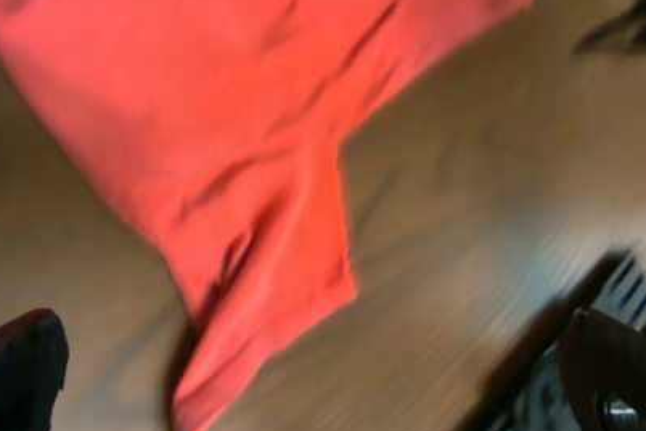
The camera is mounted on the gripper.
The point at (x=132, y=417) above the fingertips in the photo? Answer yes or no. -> no
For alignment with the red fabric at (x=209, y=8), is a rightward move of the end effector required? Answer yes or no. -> no
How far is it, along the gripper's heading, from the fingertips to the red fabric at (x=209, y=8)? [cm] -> approx. 33.2 cm
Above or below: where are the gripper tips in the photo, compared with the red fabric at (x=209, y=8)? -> below
